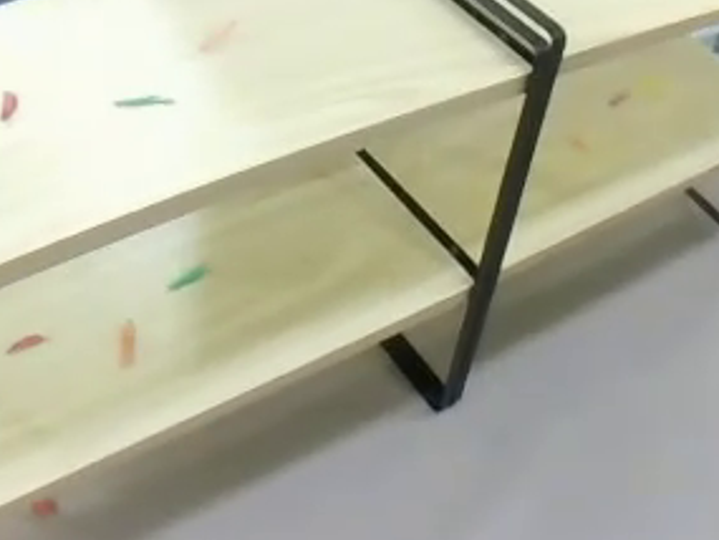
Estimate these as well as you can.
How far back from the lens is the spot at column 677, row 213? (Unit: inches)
36.8 inches
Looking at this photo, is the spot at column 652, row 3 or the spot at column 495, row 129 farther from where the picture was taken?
the spot at column 495, row 129
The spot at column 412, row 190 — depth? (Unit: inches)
26.9 inches
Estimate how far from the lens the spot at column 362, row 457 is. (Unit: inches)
28.0 inches
